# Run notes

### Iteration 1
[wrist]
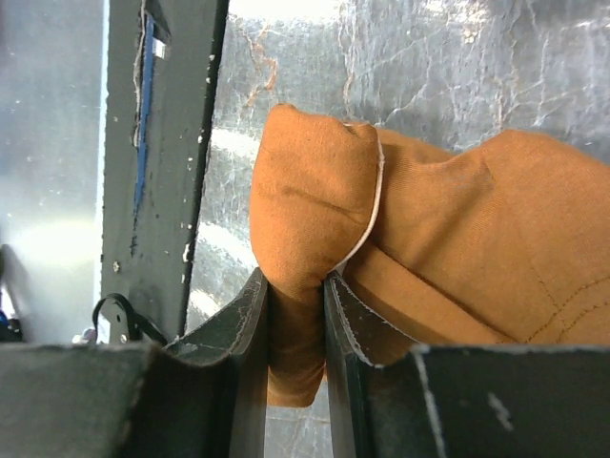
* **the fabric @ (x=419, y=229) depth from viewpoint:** 12 cm

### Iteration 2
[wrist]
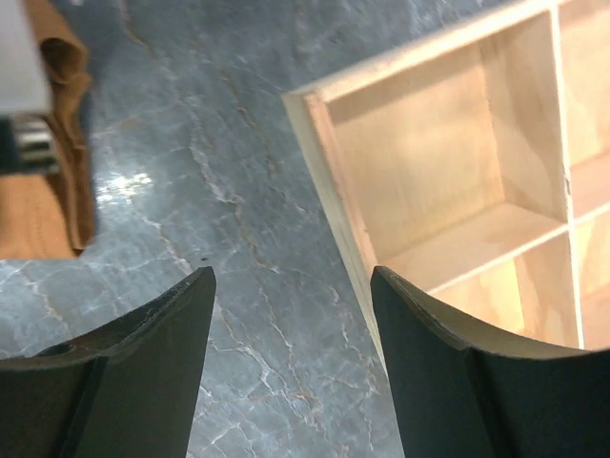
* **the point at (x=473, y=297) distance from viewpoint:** 25 cm
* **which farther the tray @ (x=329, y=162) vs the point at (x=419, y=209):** the point at (x=419, y=209)
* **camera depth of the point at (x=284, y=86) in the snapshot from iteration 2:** 19 cm

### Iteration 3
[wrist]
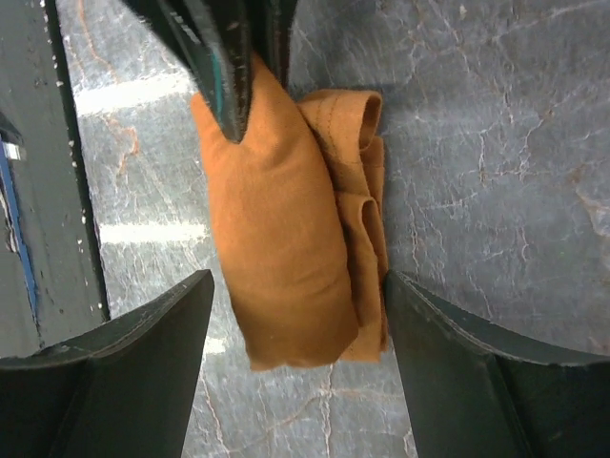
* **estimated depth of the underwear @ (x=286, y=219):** 12 cm
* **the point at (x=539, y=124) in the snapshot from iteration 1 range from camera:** 11 cm

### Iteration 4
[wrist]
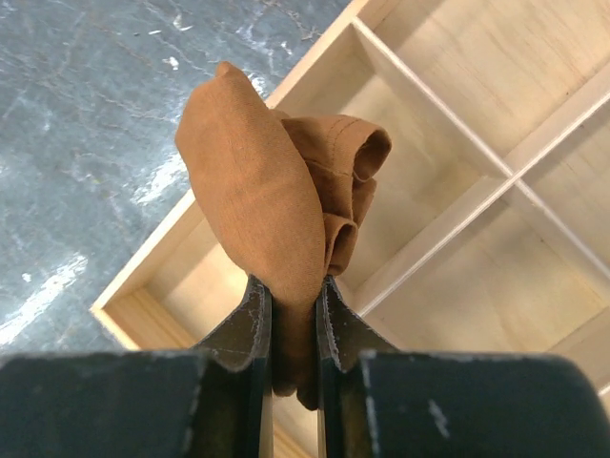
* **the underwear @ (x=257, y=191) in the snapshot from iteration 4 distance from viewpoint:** 12 cm
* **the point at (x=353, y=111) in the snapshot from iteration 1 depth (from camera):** 15 cm
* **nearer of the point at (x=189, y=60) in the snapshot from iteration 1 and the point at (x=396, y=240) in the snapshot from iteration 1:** the point at (x=396, y=240) in the snapshot from iteration 1
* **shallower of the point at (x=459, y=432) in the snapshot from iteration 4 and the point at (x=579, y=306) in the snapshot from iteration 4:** the point at (x=459, y=432) in the snapshot from iteration 4
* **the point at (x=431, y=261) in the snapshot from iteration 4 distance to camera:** 23 cm
